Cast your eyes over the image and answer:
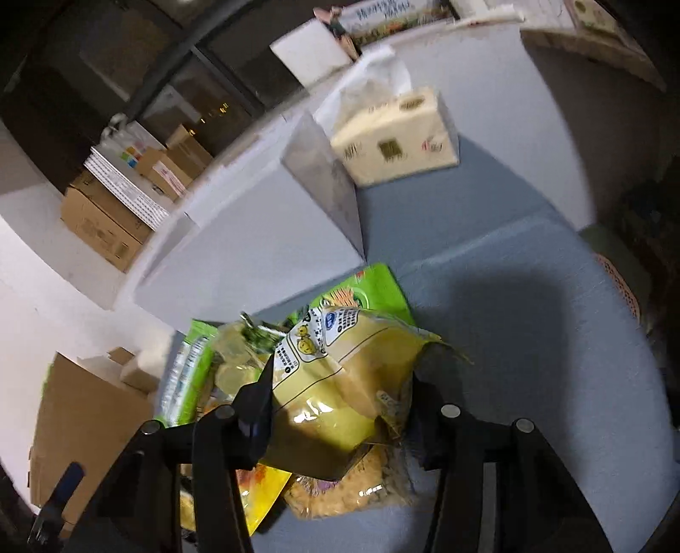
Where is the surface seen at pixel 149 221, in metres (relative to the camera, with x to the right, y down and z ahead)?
(-0.655, -0.257, 0.728)

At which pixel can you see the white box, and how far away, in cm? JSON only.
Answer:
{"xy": [254, 238], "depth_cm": 20.4}

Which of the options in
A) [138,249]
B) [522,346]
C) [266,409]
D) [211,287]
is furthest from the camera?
[138,249]

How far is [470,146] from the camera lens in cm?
24.6

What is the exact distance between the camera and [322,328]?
0.092 meters

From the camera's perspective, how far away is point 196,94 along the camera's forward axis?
2.153 feet

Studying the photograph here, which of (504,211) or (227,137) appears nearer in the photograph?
(504,211)

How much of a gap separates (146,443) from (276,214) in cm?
17.1

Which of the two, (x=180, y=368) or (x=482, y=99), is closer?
(x=180, y=368)

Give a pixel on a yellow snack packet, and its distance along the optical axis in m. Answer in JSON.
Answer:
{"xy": [335, 391], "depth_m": 0.081}

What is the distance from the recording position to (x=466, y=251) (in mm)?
180

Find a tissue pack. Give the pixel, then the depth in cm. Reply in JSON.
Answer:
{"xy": [395, 136], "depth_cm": 23.1}

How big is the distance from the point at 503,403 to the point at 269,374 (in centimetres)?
12.3

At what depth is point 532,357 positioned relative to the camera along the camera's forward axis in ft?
0.380

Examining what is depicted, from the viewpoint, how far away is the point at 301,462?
0.080m

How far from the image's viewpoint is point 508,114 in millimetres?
312

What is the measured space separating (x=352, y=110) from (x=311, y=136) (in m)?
0.065

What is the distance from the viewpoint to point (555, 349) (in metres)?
0.108

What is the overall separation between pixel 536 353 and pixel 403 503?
0.372ft

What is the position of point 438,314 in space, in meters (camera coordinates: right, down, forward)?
(0.070, 0.014, 0.168)
